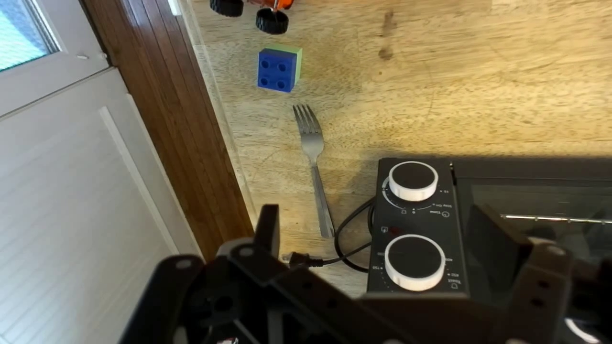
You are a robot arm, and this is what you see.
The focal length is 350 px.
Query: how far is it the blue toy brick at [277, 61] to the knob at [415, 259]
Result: Around 204 mm.
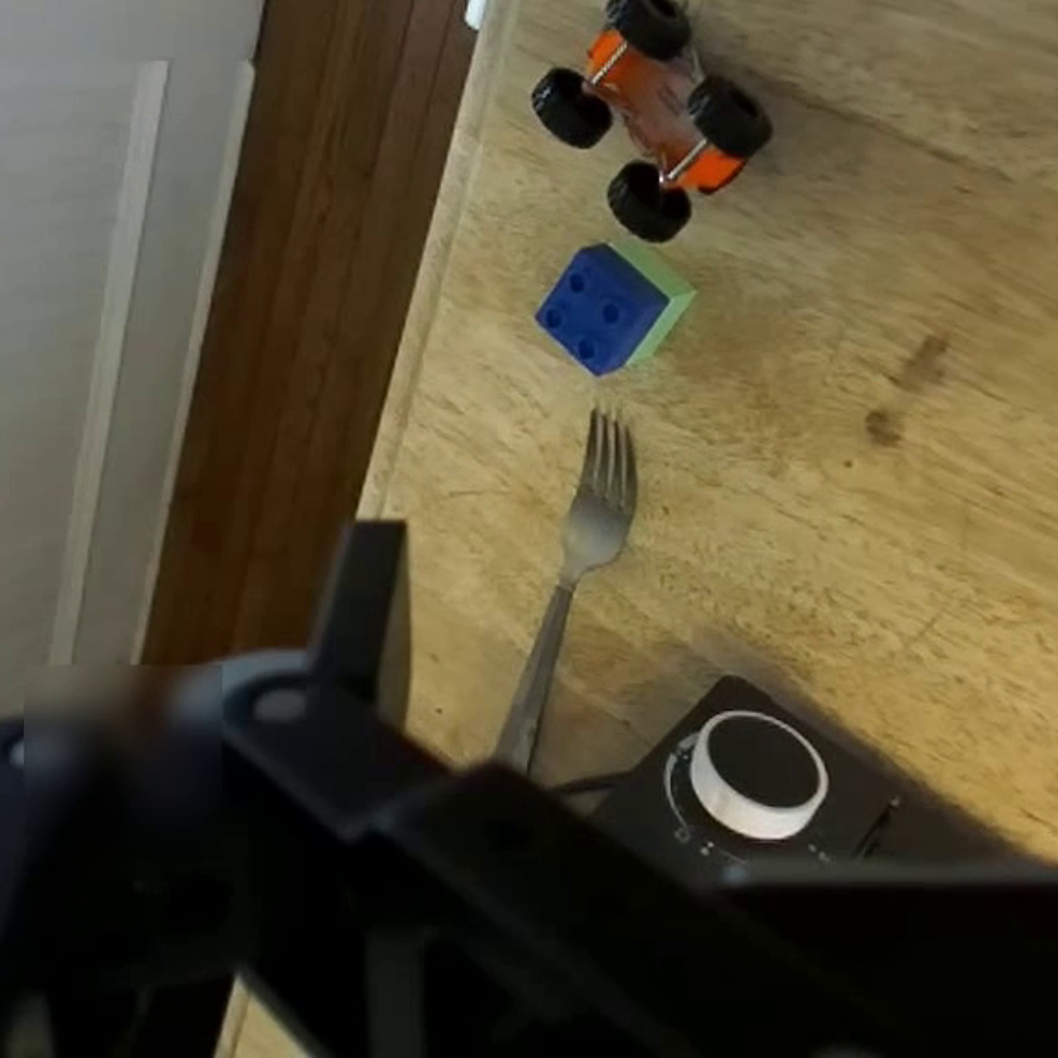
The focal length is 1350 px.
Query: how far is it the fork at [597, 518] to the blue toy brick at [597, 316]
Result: Around 103 mm.
